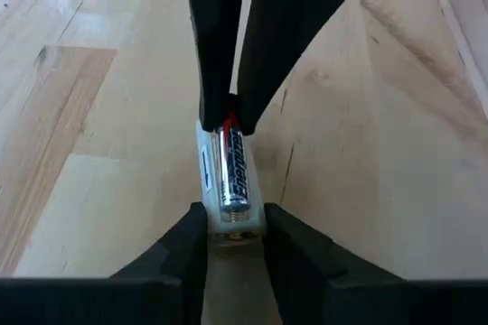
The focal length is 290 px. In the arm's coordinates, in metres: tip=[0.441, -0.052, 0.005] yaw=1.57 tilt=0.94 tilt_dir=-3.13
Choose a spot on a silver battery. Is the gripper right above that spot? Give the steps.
Silver battery: pixel (234, 171)
Going straight down, the gripper lands at: (235, 215)
Error right in the picture ≈ -0.001 m
Error up in the picture ≈ 0.007 m
Picture right, in the arm's axes = (cos(yaw), sin(yaw)) = (cos(1.57), sin(1.57)) = (0.001, 1.000)
Picture up, in the arm's axes = (-sin(yaw), cos(yaw)) = (-1.000, 0.001)
Move = error right * picture right + error up * picture up = -0.001 * (0.001, 1.000) + 0.007 * (-1.000, 0.001) = (-0.007, -0.001) m
Goal = tip + move = (0.441, -0.052) + (-0.007, -0.001) = (0.434, -0.053) m
Distance to move = sqrt((-0.007)^2 + (-0.001)^2) = 0.007 m
Lined up (within 0.02 m)? 0.007 < 0.02, so yes
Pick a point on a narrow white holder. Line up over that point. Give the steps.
Narrow white holder: pixel (206, 173)
Going straight down, the gripper lands at: (235, 215)
Error right in the picture ≈ -0.010 m
Error up in the picture ≈ 0.010 m
Picture right, in the arm's axes = (cos(yaw), sin(yaw)) = (cos(1.57), sin(1.57)) = (0.001, 1.000)
Picture up, in the arm's axes = (-sin(yaw), cos(yaw)) = (-1.000, 0.001)
Move = error right * picture right + error up * picture up = -0.010 * (0.001, 1.000) + 0.010 * (-1.000, 0.001) = (-0.010, -0.010) m
Goal = tip + move = (0.441, -0.052) + (-0.010, -0.010) = (0.431, -0.062) m
Distance to move = sqrt((-0.010)^2 + (-0.010)^2) = 0.014 m
Lined up before moving (within 0.02 m)? 0.014 < 0.02, so yes
